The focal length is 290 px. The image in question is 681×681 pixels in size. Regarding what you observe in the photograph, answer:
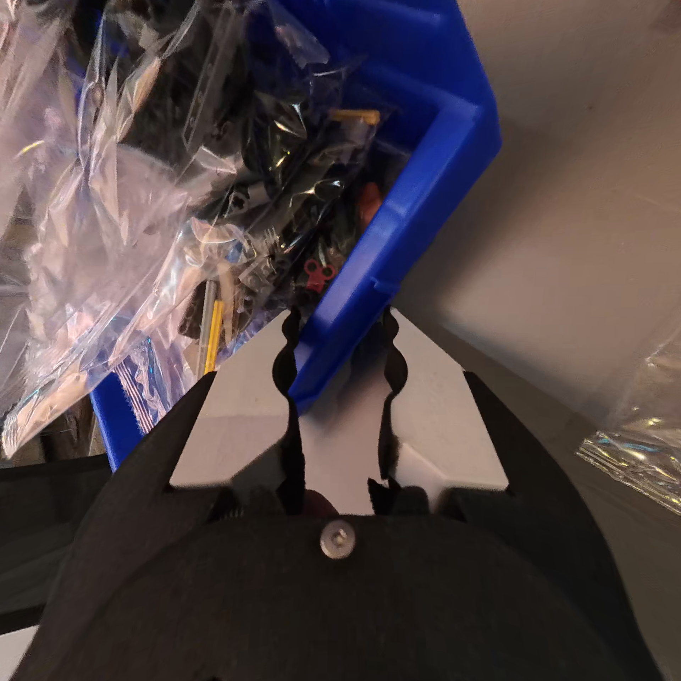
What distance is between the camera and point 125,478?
0.062 m

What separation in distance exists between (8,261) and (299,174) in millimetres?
99

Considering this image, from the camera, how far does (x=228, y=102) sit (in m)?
0.092

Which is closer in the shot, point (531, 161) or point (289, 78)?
point (289, 78)

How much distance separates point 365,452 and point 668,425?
0.129 meters

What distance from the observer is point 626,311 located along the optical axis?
10.5 cm

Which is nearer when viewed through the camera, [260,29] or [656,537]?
[260,29]

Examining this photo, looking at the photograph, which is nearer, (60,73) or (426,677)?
(426,677)

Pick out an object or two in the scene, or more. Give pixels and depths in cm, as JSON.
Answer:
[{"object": "bin", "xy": [416, 228], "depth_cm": 10.5}]

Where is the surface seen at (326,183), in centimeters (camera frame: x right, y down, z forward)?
(-0.6, -6.4, 11.7)

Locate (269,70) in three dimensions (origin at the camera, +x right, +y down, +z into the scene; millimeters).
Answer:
(-22, -84, 89)

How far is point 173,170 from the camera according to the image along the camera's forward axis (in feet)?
0.328

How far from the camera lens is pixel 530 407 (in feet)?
0.403

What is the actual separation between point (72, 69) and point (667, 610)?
243mm

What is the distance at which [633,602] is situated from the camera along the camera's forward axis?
105 millimetres

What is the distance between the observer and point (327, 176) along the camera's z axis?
11.7 centimetres

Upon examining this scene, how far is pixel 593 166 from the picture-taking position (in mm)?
109

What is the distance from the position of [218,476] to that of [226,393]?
26mm
